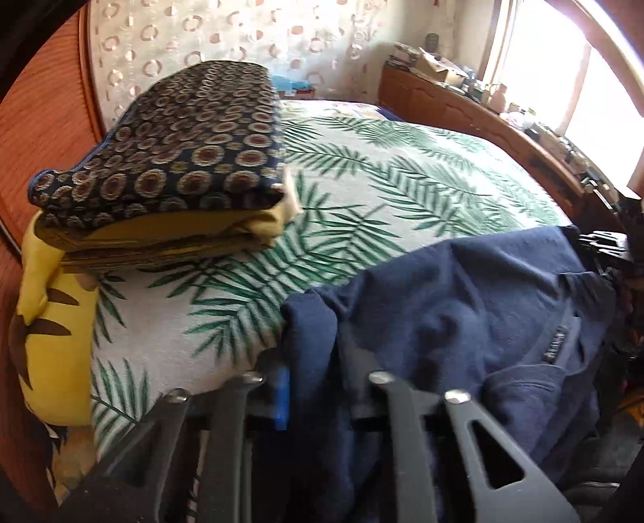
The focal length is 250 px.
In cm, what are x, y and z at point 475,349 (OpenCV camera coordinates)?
(10.0, 5.0, 12.6)

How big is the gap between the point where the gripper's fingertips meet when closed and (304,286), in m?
0.031

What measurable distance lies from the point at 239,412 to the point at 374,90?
2.428m

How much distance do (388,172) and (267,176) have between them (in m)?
0.167

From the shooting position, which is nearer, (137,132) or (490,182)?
(137,132)

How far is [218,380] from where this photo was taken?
11.0 cm

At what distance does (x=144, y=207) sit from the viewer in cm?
10.2

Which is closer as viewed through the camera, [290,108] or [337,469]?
[337,469]

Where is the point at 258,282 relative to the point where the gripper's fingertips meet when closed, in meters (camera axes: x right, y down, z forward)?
(-0.034, -0.027, 0.016)

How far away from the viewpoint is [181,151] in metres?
0.106

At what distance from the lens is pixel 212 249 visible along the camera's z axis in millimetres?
140

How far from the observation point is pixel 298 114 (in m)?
0.974

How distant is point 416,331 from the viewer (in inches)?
5.23

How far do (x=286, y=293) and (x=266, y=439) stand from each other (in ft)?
0.270

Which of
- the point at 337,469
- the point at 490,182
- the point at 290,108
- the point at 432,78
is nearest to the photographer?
the point at 337,469

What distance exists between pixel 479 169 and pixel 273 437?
397 mm

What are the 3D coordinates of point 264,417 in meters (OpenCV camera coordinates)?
(-0.016, 0.045, 0.065)

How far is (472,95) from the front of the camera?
1169mm

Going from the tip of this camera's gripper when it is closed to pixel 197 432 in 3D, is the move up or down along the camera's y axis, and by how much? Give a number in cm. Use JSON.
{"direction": "down", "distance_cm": 1.8}

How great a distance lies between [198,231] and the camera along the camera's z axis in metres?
0.123

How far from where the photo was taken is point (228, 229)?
0.437 ft

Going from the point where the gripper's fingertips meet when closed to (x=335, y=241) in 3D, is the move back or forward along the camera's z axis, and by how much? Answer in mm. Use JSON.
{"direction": "forward", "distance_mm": 42}

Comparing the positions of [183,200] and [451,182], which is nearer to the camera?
[183,200]

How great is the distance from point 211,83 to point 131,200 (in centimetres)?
20.2

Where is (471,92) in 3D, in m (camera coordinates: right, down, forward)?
(1.129, -1.293, 1.187)

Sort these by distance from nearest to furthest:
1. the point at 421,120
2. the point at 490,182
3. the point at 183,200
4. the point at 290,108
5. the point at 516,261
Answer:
the point at 183,200 < the point at 516,261 < the point at 490,182 < the point at 290,108 < the point at 421,120

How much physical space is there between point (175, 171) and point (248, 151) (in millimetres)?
41
